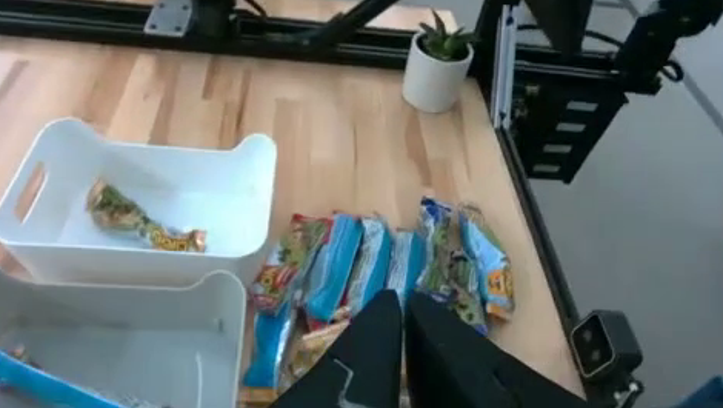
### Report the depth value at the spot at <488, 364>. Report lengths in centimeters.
7.0 centimeters

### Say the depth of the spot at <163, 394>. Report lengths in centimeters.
34.9 centimeters

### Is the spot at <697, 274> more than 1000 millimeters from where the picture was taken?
yes

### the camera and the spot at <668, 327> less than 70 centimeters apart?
no

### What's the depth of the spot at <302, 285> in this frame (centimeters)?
42.8 centimeters

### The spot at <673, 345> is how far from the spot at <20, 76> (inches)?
66.0 inches

